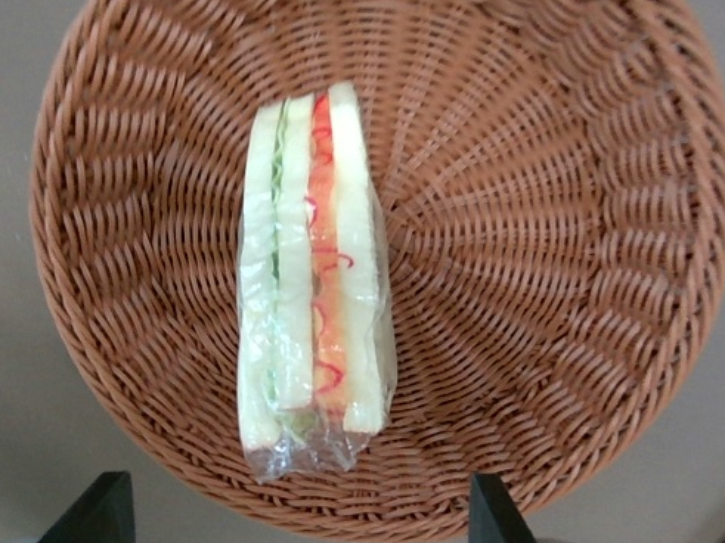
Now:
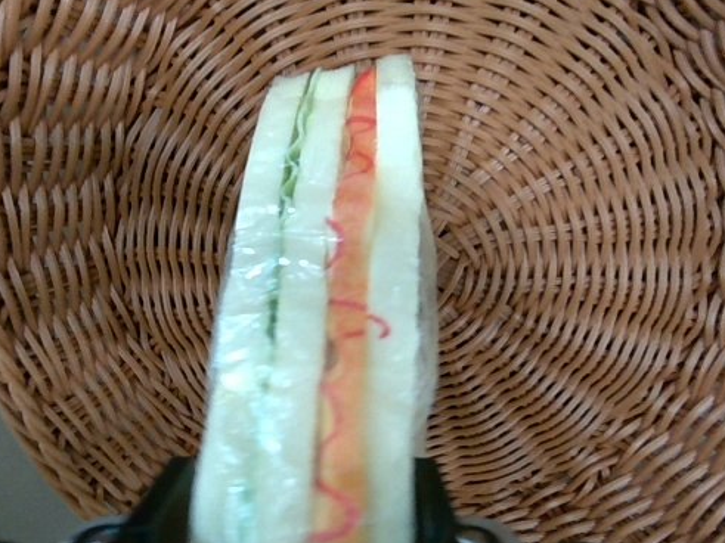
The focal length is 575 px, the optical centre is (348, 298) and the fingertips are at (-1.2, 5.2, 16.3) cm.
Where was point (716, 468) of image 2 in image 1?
[617, 361]
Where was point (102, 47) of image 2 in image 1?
[135, 100]
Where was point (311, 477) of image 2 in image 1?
[311, 358]
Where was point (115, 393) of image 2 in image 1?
[162, 356]
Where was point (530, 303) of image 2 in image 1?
[465, 253]
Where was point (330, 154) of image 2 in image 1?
[302, 155]
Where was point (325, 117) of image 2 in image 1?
[297, 130]
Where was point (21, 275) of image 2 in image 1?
[89, 269]
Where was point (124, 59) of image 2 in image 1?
[150, 106]
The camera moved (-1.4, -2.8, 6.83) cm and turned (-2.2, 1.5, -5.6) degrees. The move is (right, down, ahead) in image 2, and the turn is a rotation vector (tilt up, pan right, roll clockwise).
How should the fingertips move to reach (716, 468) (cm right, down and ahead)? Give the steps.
In image 1: (617, 361)
Lens distortion: small
With the camera's turn undone = (617, 361) rotated by (2.2, -1.5, 5.6) degrees = (592, 363)
Shift in x = 592 - 716 = -124 px
Pixels from centre = 592 - 348 = 244 px
Depth = (focal length * move right - pixels from centre * move ahead) / shift = (575 * (-1.4) - 244 * 6.83) / (-124) = (-805 - 1666.52) / (-124) = -2471.52 / (-124) = 19.9 cm
Right of the camera ~ 12.9 cm
Down from the camera ~ 6.0 cm
Offset = (right, down, depth) - fingertips = (12.9, 6.0, 19.9) - (-1.2, 5.2, 16.3) = (14.1, 0.8, 3.6) cm
Between the fingers? no
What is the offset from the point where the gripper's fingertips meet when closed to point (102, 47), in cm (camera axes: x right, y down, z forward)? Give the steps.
In image 1: (135, 100)
Lens distortion: small
With the camera's turn undone = (135, 100) rotated by (2.2, -1.5, 5.6) degrees = (136, 52)
Shift in x = 136 - 102 = 34 px
Pixels from centre = 136 - 348 = -212 px
Depth = (focal length * move right - pixels from centre * move ahead) / shift = (575 * (-1.4) - (-212) * 6.83) / 34 = (-805 - (-1447.96)) / 34 = 642.96 / 34 = 18.9 cm
Right of the camera = (x - centre x) * depth / focal length = (102 - 348) * 18.9 / 575 = -8.1 cm
Down from the camera = (y - centre y) * depth / focal length = (47 - 298) * 18.9 / 575 = -8.3 cm
Offset = (right, down, depth) - fingertips = (-8.1, -8.3, 18.9) - (-1.2, 5.2, 16.3) = (-6.9, -13.5, 2.6) cm
Between the fingers? no
